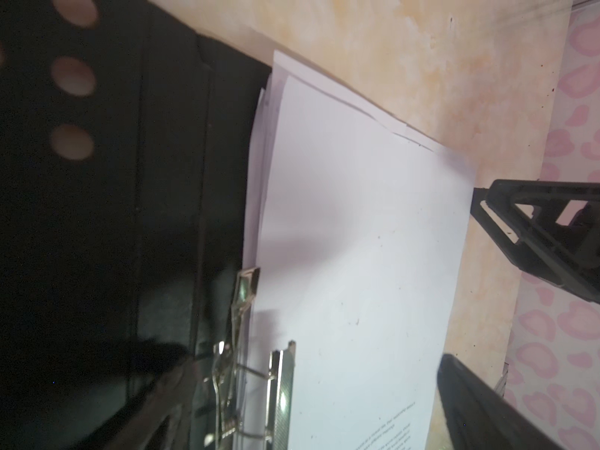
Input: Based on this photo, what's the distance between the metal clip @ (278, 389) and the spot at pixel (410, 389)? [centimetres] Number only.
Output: 16.3
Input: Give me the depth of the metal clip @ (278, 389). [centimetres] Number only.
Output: 11.8
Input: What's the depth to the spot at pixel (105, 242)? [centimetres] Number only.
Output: 7.5
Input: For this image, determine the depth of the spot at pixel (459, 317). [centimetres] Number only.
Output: 28.9
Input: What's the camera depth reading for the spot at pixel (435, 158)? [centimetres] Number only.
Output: 18.9
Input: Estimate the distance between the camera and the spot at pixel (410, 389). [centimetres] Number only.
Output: 21.9
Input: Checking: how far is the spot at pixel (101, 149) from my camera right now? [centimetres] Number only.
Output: 7.1
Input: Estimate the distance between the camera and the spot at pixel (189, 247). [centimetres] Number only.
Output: 8.9
